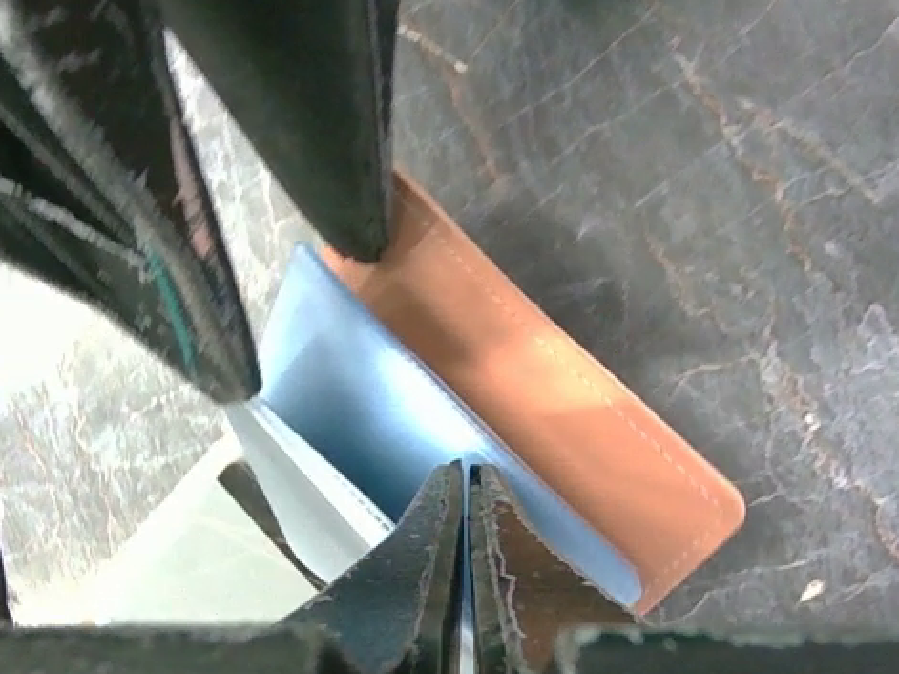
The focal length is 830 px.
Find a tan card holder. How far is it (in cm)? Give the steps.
Location: (648, 491)
Endpoints: (395, 225), (699, 563)
Span in the image = √((699 − 395)² + (563 − 225)²) = 455 px
Actual span ≈ 9.0 cm
Depth = focal length × actual span ÷ span in the image = 830 × 9.0 ÷ 455 = 16.4 cm
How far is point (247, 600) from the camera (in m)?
0.215
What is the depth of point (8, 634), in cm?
3.4
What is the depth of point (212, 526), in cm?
21.9
